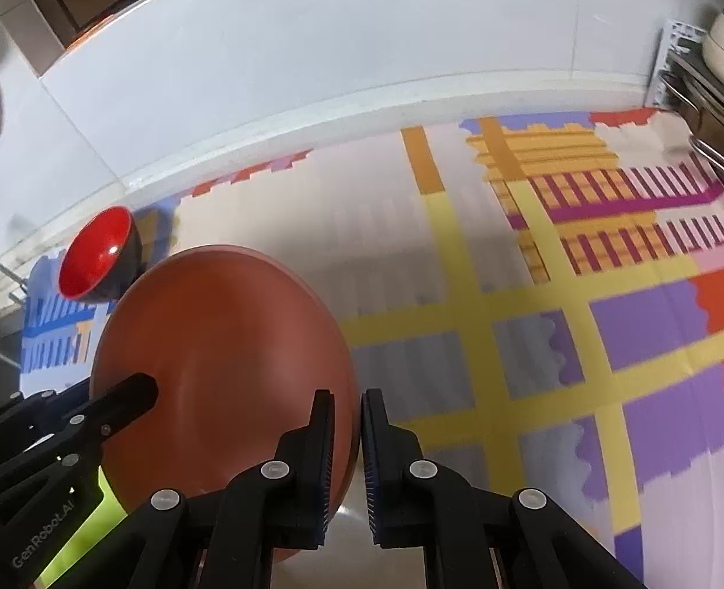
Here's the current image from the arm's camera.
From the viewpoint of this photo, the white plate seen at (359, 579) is 17.6 cm away.
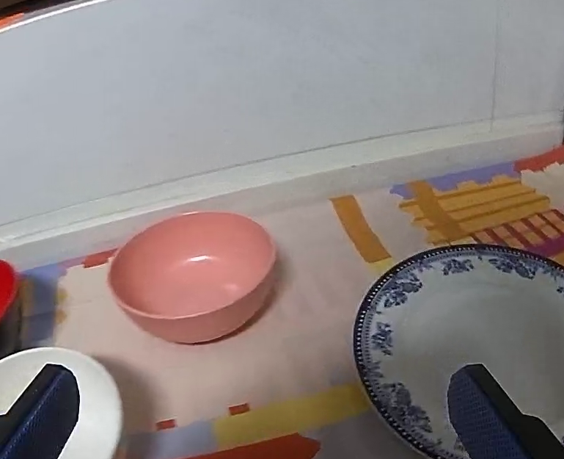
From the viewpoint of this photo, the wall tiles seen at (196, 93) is 36.9 cm away.
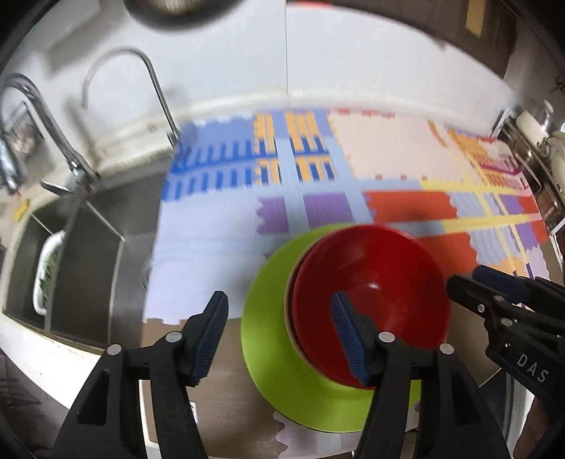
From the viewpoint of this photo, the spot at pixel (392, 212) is 26.3 cm away.
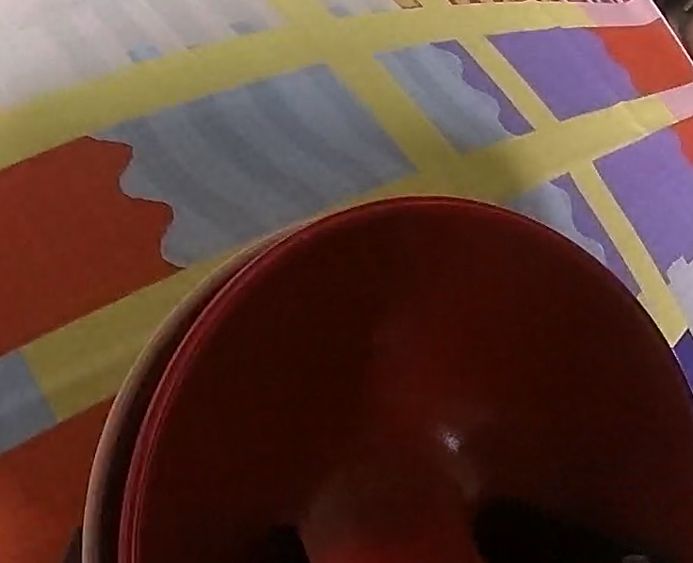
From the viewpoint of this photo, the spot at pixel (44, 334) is 13.7 cm away.
